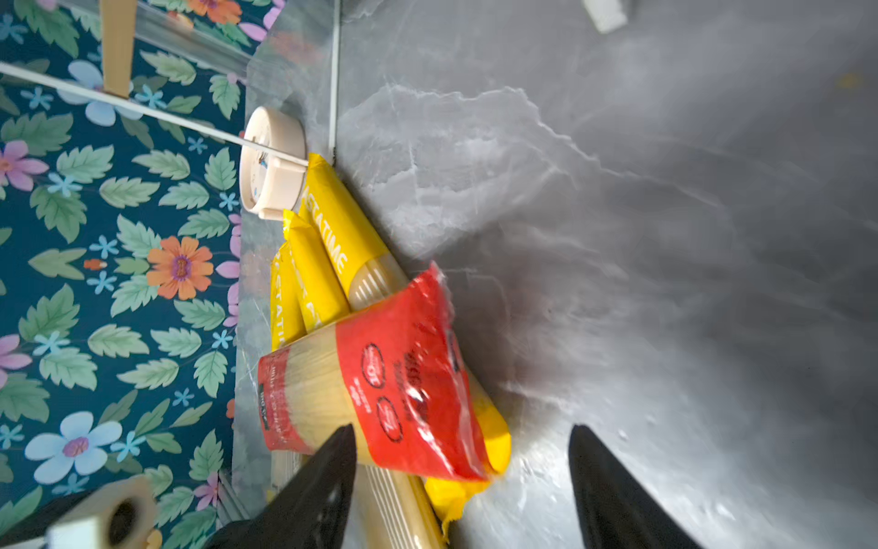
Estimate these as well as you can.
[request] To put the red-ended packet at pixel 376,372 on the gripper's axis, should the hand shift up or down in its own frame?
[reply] down
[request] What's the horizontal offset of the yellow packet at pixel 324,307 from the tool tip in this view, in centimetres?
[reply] left by 9.9 centimetres
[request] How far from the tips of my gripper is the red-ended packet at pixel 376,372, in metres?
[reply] 0.066 metres
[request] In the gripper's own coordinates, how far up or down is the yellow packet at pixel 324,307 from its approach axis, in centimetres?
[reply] down by 4.4 centimetres
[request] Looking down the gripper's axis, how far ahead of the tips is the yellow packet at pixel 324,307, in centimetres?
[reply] 13.3 centimetres
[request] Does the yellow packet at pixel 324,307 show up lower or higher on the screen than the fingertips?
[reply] higher
